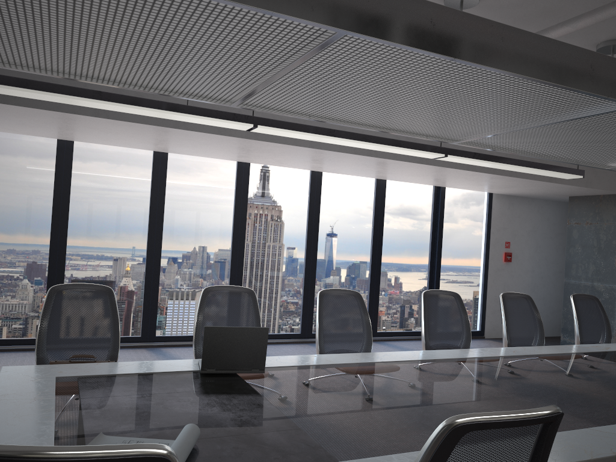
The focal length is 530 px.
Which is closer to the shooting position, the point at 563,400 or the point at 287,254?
the point at 563,400

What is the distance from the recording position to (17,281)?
6384 millimetres

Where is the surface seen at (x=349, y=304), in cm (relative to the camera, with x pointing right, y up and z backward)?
(33, -58, -422)

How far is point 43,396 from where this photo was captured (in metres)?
2.46

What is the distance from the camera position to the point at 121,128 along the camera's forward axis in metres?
5.38

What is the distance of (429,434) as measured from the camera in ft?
7.51

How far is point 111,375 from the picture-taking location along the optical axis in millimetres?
2877

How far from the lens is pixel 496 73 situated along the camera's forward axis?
229 cm

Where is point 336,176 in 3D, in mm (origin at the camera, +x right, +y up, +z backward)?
(439, 836, -8188)

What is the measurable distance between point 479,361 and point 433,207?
5.34m

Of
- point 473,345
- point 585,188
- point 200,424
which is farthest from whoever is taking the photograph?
point 473,345

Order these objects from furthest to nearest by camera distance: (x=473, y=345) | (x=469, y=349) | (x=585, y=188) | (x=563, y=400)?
(x=473, y=345)
(x=585, y=188)
(x=469, y=349)
(x=563, y=400)

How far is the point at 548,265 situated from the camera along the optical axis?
10.0 metres

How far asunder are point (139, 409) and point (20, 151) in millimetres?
5133

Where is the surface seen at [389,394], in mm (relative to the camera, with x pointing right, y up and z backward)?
(438, -877, -2864)

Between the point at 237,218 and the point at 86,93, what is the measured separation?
3.77m

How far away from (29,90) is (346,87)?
2.42 meters

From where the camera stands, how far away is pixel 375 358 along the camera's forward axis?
372cm

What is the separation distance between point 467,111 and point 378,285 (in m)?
5.76

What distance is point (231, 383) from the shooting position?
2.88 meters

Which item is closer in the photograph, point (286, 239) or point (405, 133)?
point (405, 133)

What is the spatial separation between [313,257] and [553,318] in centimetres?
517

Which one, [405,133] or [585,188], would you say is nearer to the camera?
[405,133]
